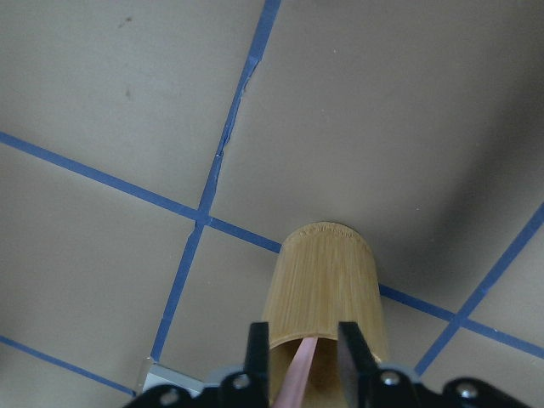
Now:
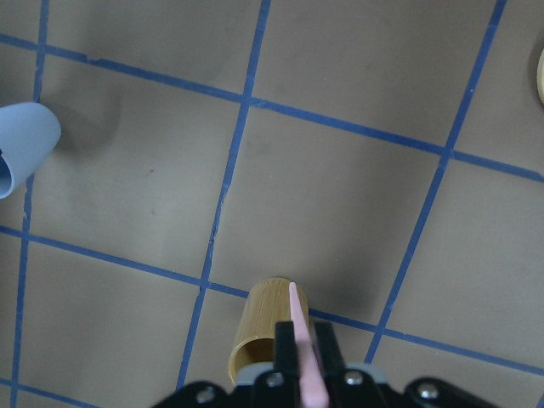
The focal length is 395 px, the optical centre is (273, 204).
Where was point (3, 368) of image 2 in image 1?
out of view
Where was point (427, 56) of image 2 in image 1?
out of view
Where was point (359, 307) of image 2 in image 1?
[436, 284]
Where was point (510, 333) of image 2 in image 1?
out of view
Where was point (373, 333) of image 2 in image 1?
[447, 323]
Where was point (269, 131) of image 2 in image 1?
out of view
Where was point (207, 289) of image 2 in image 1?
[206, 227]
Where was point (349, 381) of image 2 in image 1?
on the gripper
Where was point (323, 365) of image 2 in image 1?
on the gripper
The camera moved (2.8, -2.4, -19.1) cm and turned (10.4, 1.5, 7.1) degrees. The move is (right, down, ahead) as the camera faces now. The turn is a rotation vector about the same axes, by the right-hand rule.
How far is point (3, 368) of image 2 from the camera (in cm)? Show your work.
In image 1: out of view, so can't triangulate
Estimated depth ~ 58.1 cm
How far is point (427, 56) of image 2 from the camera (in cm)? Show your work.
In image 1: out of view, so can't triangulate
Estimated depth ~ 42.5 cm
